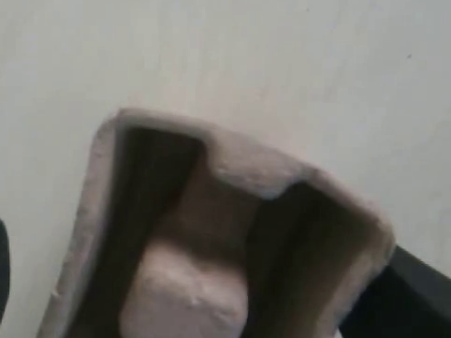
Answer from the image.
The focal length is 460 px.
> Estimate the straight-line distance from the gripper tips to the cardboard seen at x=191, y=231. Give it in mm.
8
